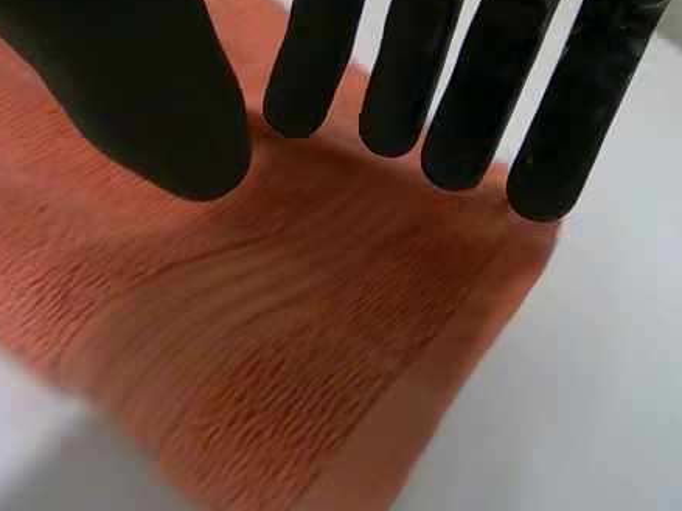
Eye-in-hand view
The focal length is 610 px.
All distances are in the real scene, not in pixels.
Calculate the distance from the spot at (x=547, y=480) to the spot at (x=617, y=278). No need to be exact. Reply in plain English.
Taking depth into account, the spot at (x=547, y=480) and the spot at (x=617, y=278) are 4 inches apart.
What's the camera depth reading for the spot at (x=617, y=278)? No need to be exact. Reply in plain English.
From where the picture was taken, the spot at (x=617, y=278) is about 11 inches away.
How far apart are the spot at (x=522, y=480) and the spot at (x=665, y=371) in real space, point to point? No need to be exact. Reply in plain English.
Going straight from the spot at (x=522, y=480) to the spot at (x=665, y=371) covers 4 inches.
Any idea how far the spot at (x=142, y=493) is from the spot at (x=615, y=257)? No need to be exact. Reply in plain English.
The spot at (x=142, y=493) and the spot at (x=615, y=257) sit about 9 inches from each other.
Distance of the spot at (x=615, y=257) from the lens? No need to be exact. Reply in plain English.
The camera is separated from the spot at (x=615, y=257) by 11 inches.
